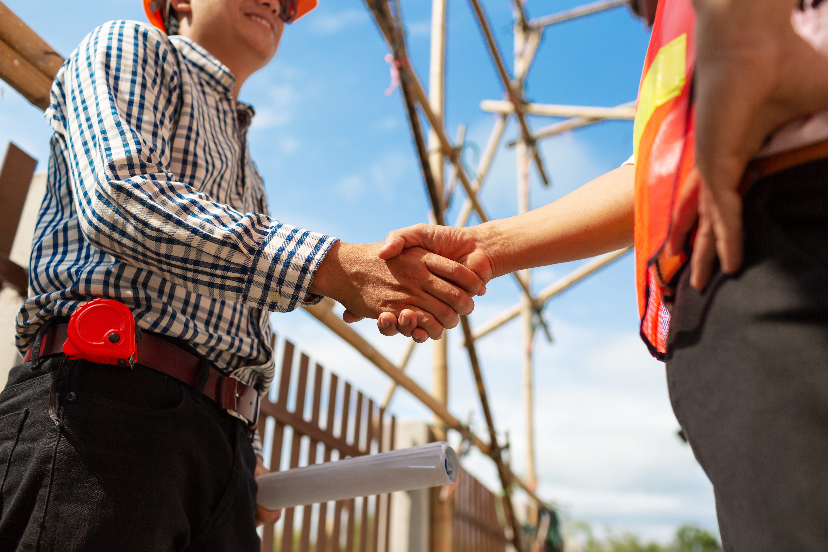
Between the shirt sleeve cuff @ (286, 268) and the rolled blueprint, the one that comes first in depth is the shirt sleeve cuff.
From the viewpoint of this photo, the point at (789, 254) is 59.2cm away.
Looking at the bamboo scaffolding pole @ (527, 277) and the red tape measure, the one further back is the bamboo scaffolding pole.
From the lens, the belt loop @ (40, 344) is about 84.8cm away.
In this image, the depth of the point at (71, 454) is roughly 79.5cm.
